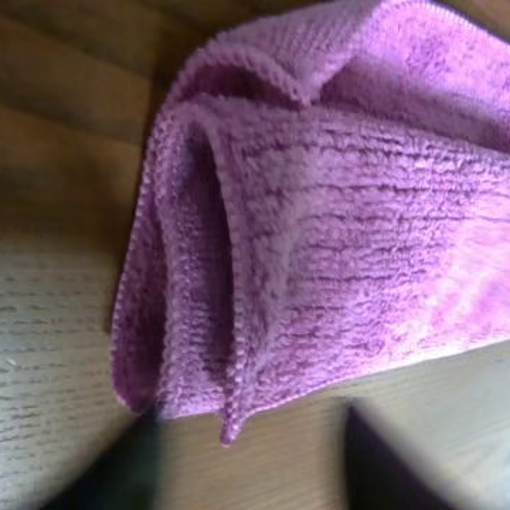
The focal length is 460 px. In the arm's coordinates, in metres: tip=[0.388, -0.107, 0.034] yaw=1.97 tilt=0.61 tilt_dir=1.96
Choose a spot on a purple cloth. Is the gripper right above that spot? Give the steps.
Purple cloth: at (387, 225)
Where the gripper would land: (223, 396)
Error right in the image: about 0.055 m
Error up in the image: about 0.026 m
Image right, in the arm's axes = (cos(yaw), sin(yaw)) = (cos(1.97), sin(1.97)) = (-0.389, 0.921)
Image up, in the arm's axes = (-sin(yaw), cos(yaw)) = (-0.921, -0.389)
Move = error right * image right + error up * image up = 0.055 * (-0.389, 0.921) + 0.026 * (-0.921, -0.389) = (-0.045, 0.041) m
Target = tip + move = (0.388, -0.107) + (-0.045, 0.041) = (0.343, -0.066) m
Distance to move = sqrt((-0.045)^2 + 0.041^2) = 0.061 m
Lined up (within 0.02 m)? 0.061 >= 0.02, so no
